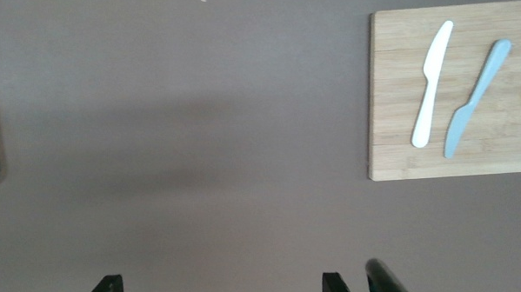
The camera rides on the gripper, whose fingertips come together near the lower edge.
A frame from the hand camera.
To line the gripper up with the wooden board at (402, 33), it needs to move 228 mm right.
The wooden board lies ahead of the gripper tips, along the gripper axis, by 313 mm.
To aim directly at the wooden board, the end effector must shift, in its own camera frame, up.
